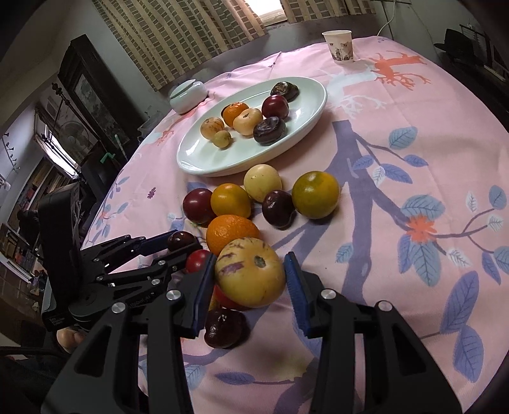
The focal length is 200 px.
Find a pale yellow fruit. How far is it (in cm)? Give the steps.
Pixel: (262, 178)
Edge pixels: (246, 191), (277, 171)
Apparent size = sqrt((277 - 246)^2 + (191 - 171)^2) = 37 px
Physical size: about 3.5 cm
Distance = focal length * physical size / apparent size = 200 * 3.5 / 37 = 18.9 cm
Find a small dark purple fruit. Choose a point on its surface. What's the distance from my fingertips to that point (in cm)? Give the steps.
Where the fingertips would meet: at (253, 262), depth: about 12.9 cm
Small dark purple fruit: at (278, 210), depth: about 15.8 cm
Forward = object depth - fingertip depth = 15.8 - 12.9 = 2.9 cm
Right of the fingertips: about 2.0 cm
Down from the fingertips: about -3.4 cm
Total distance = sqrt(forward^2 + right^2 + down^2) = sqrt(2.9^2 + 2.0^2 + (-3.4)^2) = 4.9 cm
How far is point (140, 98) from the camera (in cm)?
131.5
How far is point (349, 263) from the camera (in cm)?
12.5
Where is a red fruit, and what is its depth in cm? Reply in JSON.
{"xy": [274, 105], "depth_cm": 24.3}
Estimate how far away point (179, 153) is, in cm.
30.1
